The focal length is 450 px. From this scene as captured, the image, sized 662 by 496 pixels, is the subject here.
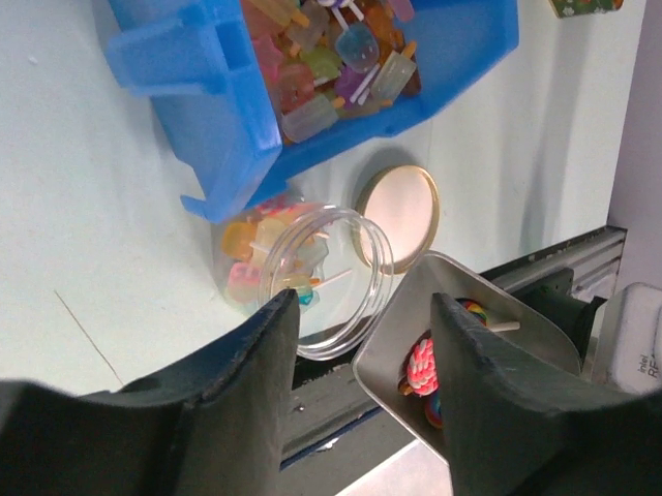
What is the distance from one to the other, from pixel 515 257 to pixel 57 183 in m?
0.432

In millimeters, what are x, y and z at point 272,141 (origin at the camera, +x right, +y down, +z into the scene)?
(-18, -33, 138)

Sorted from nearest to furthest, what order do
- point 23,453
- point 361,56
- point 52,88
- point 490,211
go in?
point 23,453
point 52,88
point 361,56
point 490,211

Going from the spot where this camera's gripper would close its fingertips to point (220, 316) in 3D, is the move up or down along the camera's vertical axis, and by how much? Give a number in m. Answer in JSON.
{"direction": "down", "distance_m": 0.023}

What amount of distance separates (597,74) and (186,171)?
51.1 centimetres

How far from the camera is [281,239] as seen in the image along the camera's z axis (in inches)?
8.92

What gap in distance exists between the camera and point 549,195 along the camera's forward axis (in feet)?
1.648

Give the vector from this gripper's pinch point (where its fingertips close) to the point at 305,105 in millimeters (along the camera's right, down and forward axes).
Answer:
(-23, -87, 69)

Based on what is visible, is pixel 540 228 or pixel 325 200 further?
pixel 540 228

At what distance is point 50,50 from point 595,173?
0.606 meters

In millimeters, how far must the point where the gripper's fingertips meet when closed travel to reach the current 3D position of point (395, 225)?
200

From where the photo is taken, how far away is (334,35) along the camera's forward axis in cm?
21.8

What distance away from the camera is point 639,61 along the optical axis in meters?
0.631

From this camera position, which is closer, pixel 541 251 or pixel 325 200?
pixel 325 200

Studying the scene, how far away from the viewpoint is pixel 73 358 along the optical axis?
0.747 feet

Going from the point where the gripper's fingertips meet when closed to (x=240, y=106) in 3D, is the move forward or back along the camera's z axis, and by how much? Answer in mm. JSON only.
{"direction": "back", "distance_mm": 18}

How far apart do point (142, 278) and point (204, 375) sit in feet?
0.571

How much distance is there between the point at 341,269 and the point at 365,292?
0.033 m

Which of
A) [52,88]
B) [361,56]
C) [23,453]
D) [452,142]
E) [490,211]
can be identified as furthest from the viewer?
[490,211]

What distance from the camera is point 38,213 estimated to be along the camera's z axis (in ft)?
0.673

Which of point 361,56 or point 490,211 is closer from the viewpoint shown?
point 361,56

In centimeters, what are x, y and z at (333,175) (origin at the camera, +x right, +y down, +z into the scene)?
(0.2, -4.9, 29.9)

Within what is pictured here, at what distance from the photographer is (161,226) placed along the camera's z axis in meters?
0.239

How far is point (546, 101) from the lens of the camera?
1.473ft

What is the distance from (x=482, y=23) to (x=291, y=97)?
0.325ft

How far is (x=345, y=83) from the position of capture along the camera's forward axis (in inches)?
9.02

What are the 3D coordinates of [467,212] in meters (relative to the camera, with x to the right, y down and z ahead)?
(0.127, -0.033, 0.404)
